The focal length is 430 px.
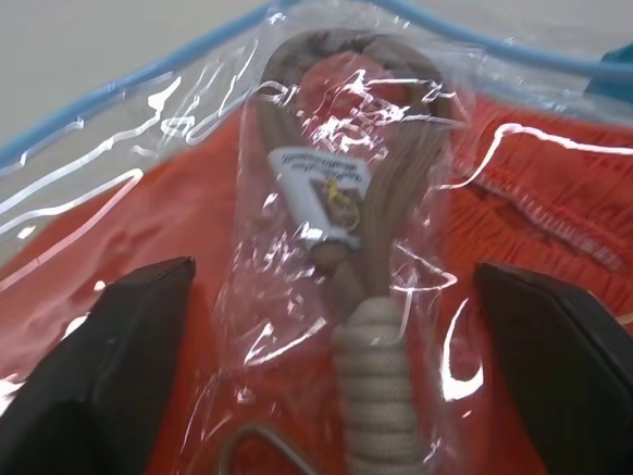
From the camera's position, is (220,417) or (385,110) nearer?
(220,417)

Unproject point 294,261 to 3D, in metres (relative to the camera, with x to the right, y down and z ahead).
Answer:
(-0.005, 0.005, 0.096)

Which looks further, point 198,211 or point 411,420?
point 198,211

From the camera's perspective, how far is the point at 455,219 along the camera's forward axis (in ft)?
0.357

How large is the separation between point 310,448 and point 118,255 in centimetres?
6.6

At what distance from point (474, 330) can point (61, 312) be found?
9.4cm

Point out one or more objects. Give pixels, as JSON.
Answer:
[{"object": "small clear packet", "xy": [339, 266]}]

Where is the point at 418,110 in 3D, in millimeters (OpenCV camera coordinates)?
(28, -36, 121)

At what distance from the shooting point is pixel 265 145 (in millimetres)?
112

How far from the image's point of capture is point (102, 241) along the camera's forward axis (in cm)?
10.8

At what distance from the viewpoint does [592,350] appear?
6.4 centimetres

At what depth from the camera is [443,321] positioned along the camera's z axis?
95mm

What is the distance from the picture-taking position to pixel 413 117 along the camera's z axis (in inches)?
4.71

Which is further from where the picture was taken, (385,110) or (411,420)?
(385,110)

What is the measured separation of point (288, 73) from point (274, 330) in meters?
0.074

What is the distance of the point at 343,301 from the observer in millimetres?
90

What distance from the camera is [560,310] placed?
7.1 centimetres

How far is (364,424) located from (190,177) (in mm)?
77
